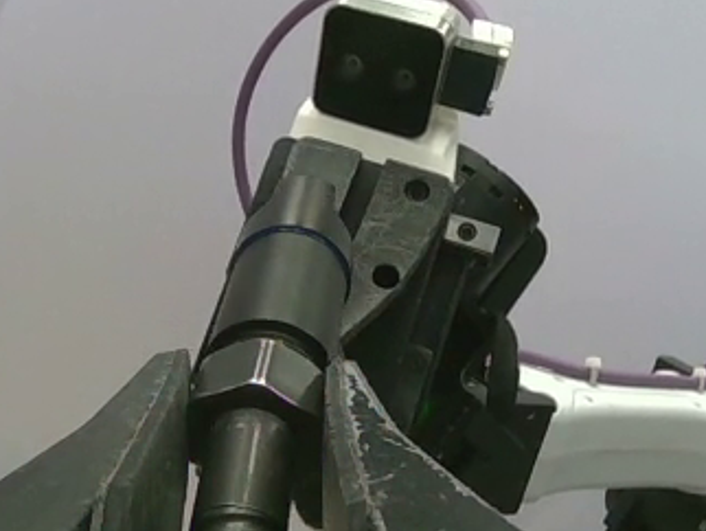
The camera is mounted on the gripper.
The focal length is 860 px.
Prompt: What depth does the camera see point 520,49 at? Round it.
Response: Close to 83 cm.

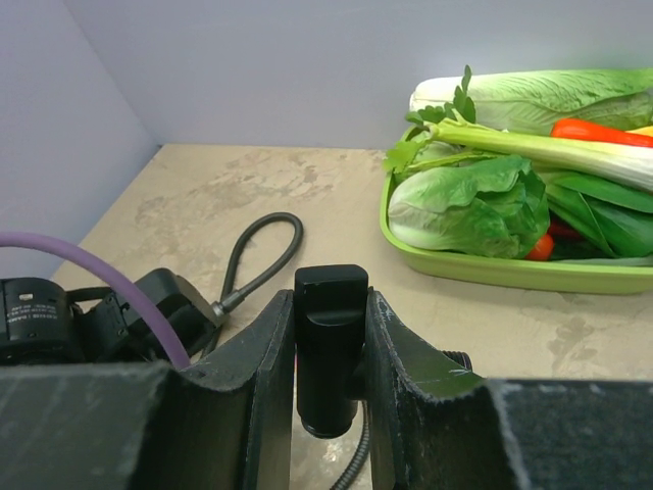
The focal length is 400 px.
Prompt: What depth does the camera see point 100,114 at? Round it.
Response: Close to 79 cm.

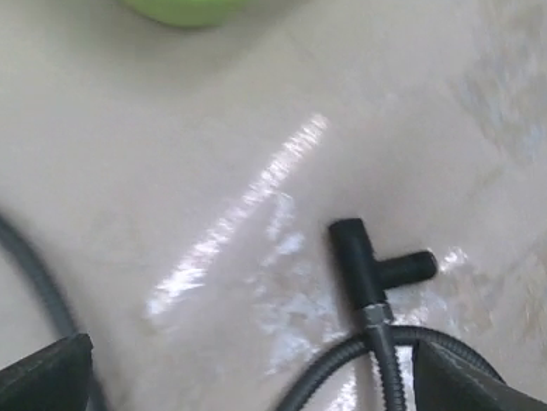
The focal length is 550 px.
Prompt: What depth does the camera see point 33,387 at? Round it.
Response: Close to 11 cm.

